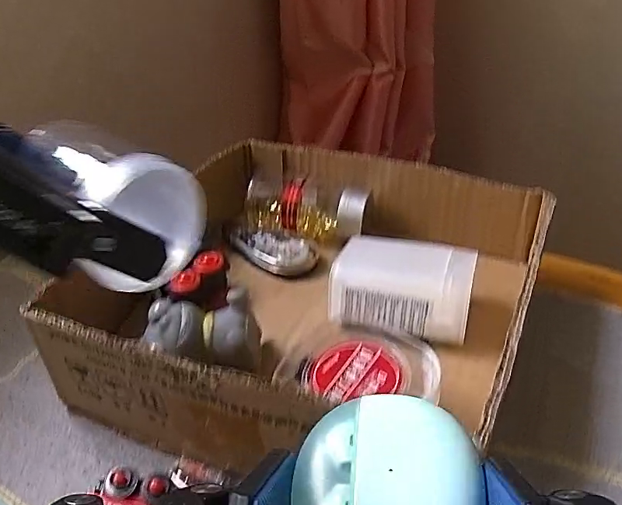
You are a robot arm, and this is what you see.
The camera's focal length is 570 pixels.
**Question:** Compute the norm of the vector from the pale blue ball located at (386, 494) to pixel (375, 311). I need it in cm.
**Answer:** 21.8 centimetres

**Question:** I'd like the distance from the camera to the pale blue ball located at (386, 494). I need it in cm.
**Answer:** 11.3 centimetres

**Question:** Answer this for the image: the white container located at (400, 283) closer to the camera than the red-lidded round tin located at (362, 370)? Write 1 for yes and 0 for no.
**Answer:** 0

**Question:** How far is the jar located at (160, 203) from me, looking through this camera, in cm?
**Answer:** 21.5 centimetres

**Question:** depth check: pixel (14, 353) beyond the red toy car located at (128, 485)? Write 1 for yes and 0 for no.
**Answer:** 1

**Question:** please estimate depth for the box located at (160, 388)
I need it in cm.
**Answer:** 26.5 centimetres

